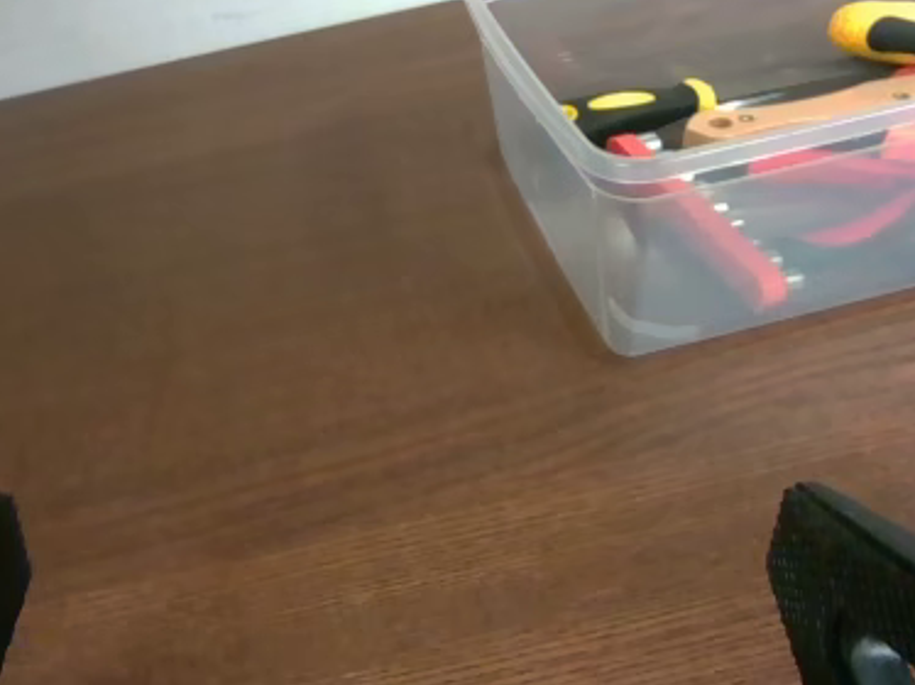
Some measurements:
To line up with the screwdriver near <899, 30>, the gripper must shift right.
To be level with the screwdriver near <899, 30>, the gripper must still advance 33.6 centimeters.
